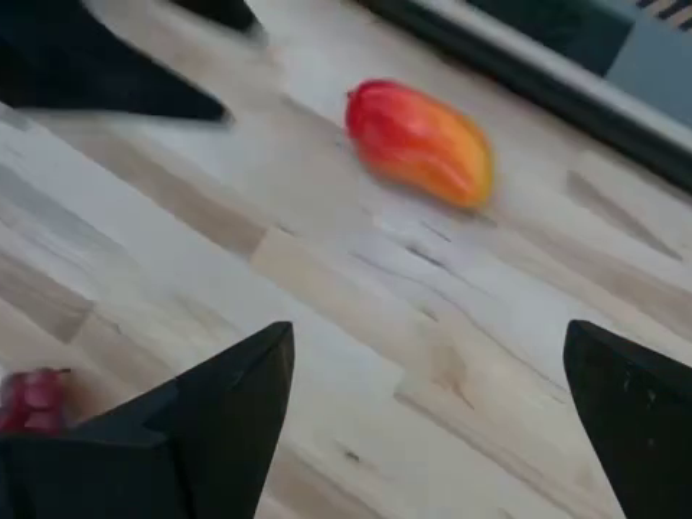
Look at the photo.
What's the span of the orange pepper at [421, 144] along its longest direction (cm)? 11.3 cm
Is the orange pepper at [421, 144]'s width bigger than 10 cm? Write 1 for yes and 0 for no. 0
